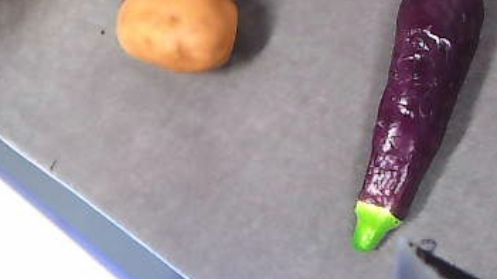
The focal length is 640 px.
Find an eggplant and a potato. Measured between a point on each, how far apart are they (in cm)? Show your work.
Eggplant: at (439, 13), depth ≈ 34.7 cm
Potato: at (176, 23), depth ≈ 41.0 cm
Gap in the image plane ≈ 14.4 cm
Depth gap = 41.0 − 34.7 = 6.3 cm
Straight-line distance = √(gap in the image plane² + depth gap²) = √(14.4² + 6.3²) = 15.7 cm
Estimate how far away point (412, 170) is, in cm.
34.8
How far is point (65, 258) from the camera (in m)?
0.478
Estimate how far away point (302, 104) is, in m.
0.416
